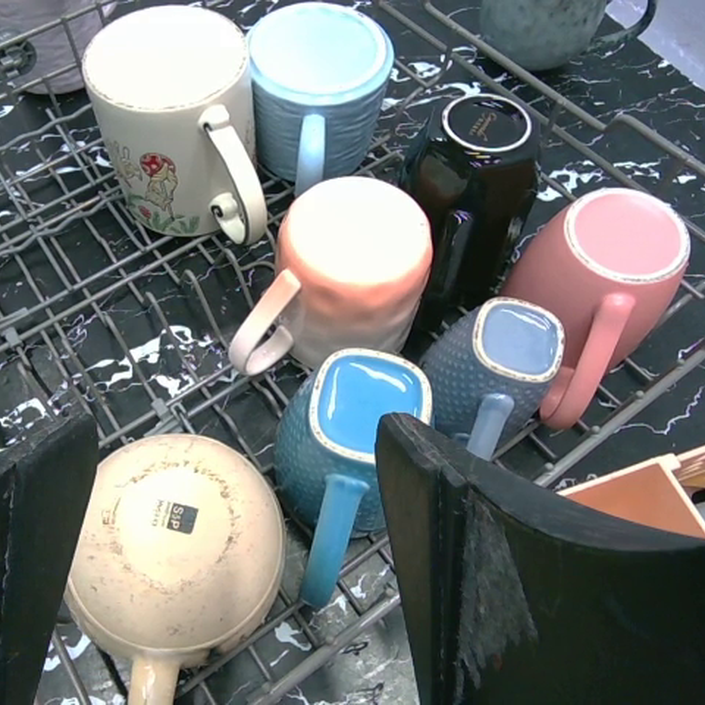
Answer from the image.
camera frame: the location of the pink mug at (605, 265) relative to the tan cup at (174, 579), as left/right, up/down, forward/back distances?
A) 0.196m left, 0.128m down and 0.054m forward
B) 0.196m right, 0.128m up and 0.054m forward
C) 0.196m right, 0.128m down and 0.054m forward
D) 0.196m left, 0.128m up and 0.054m forward

B) 0.196m right, 0.128m up and 0.054m forward

Image-space vertical direction of the pink mug at (605, 265) relative to the light blue mug at (320, 58): up or down?
A) up
B) down

B) down

Which direction, right or left, gets the tan cup over to the light blue mug at (320, 58)?
A) right
B) left

A) right

Thinking about the light blue mug at (320, 58), would the tan cup need to go farther away from the camera or closer to the camera to end up in the same spot?
A) closer
B) farther

B) farther

